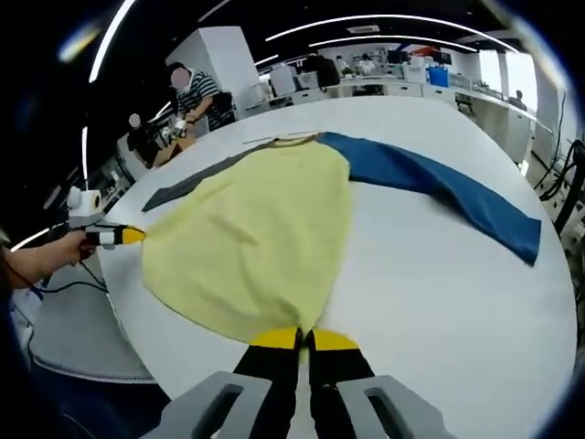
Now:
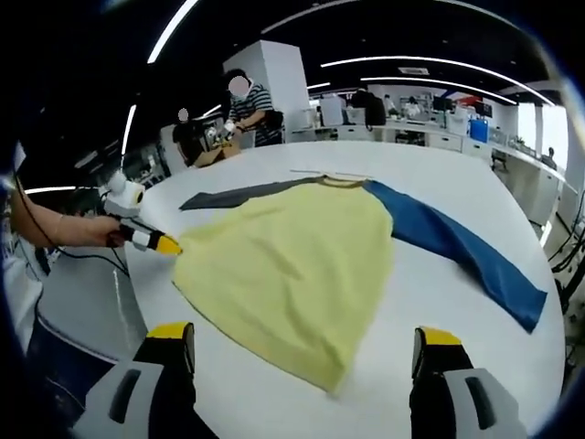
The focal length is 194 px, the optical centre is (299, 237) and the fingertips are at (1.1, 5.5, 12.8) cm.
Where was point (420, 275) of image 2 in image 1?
[390, 215]
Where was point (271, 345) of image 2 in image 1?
[236, 322]
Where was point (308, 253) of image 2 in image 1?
[261, 217]
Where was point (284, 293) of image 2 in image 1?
[241, 262]
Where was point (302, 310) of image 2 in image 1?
[258, 275]
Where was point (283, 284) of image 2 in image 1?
[239, 254]
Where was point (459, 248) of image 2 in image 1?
[431, 181]
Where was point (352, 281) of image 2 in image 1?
[309, 234]
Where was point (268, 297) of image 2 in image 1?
[226, 272]
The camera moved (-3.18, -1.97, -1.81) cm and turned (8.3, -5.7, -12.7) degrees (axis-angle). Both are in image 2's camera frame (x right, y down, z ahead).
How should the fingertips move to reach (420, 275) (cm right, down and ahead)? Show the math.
Same point in image 1: (390, 215)
Lens distortion: too large to triangulate
Depth by eye ≈ 19.6 cm
Right of the camera ≈ 14.4 cm
Down from the camera ≈ 4.6 cm
Offset = (right, down, depth) − fingertips = (14.4, 4.6, 19.6) − (1.1, 5.5, 12.8) = (13.3, -0.9, 6.8) cm
Between the fingers? no
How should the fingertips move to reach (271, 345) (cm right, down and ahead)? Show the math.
Same point in image 1: (236, 322)
Lens distortion: too large to triangulate
Depth by eye ≈ 16.3 cm
Right of the camera ≈ -2.7 cm
Down from the camera ≈ 10.3 cm
Offset = (right, down, depth) − fingertips = (-2.7, 10.3, 16.3) − (1.1, 5.5, 12.8) = (-3.8, 4.8, 3.5) cm
Between the fingers? no
